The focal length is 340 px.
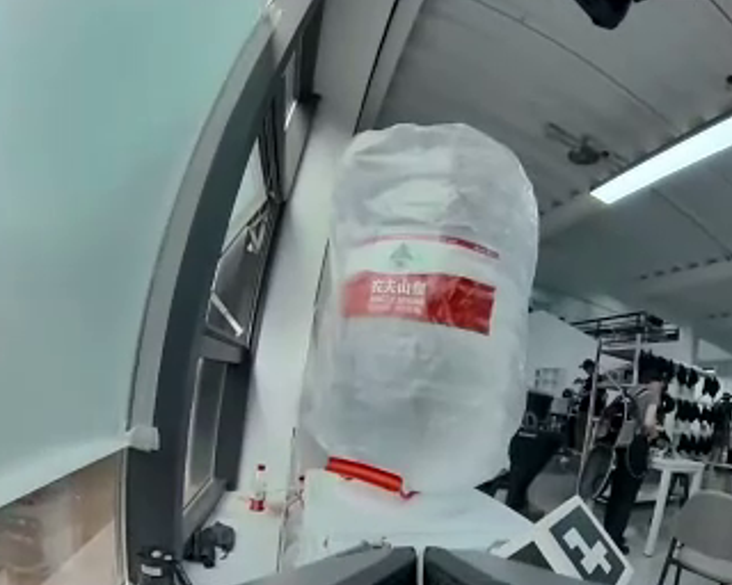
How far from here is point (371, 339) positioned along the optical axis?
371 mm

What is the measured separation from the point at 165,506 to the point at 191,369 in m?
0.326

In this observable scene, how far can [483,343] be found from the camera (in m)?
0.359

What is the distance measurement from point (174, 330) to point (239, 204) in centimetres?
101.9

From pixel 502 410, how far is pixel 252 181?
1560mm

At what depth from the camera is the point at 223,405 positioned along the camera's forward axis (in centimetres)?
156.4

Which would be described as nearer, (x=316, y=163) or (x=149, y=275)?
(x=149, y=275)

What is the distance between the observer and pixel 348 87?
1.979m

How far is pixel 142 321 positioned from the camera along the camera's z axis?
2.408ft

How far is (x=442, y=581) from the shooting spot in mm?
75

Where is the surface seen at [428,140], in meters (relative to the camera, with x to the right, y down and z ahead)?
(0.072, -0.187, 0.416)

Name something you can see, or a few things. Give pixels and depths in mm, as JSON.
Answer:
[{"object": "grey chair", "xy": [719, 531], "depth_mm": 675}]

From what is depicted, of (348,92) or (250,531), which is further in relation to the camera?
(348,92)

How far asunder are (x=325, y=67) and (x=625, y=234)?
2.980 m

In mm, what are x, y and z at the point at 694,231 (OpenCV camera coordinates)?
(2943, -738, 2428)

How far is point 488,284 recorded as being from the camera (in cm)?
37.4

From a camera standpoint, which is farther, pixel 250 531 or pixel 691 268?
pixel 691 268

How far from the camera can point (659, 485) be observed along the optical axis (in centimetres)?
175.1
